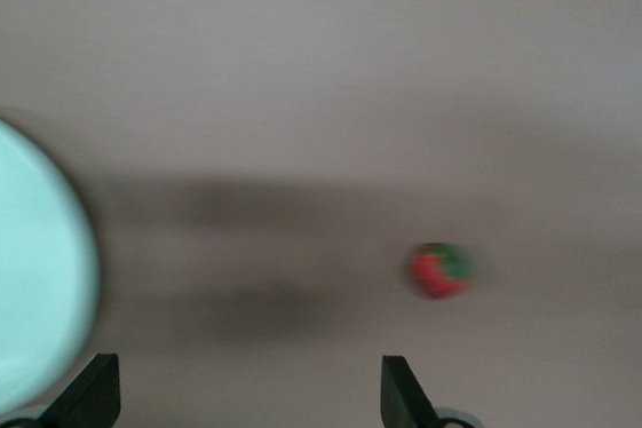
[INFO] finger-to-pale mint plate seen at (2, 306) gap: 193 mm
